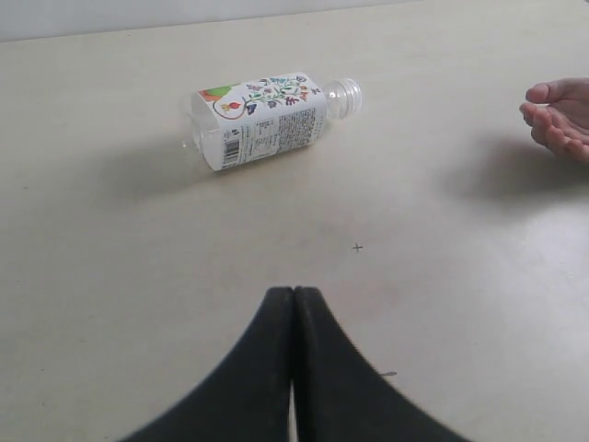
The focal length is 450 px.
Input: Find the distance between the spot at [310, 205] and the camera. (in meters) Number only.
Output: 0.410
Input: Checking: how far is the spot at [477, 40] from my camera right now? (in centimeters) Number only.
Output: 67.8
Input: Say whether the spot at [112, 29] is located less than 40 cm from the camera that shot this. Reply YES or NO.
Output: NO
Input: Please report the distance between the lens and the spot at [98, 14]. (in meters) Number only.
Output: 0.535
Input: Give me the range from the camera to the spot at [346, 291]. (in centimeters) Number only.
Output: 35.6
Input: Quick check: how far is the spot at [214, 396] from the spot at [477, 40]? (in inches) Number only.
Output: 28.5
